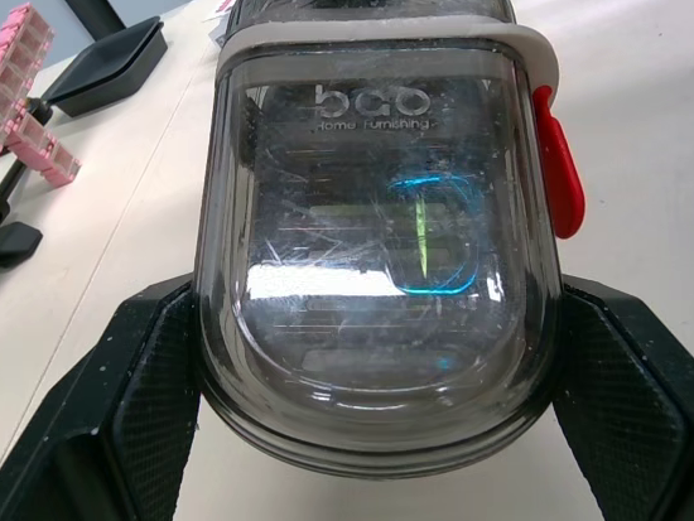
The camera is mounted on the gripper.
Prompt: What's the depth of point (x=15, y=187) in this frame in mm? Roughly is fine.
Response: 430 mm

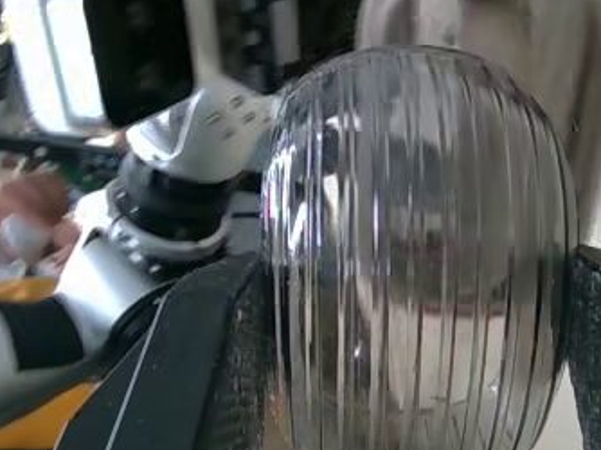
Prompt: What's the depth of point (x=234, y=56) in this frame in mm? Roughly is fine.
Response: 215 mm

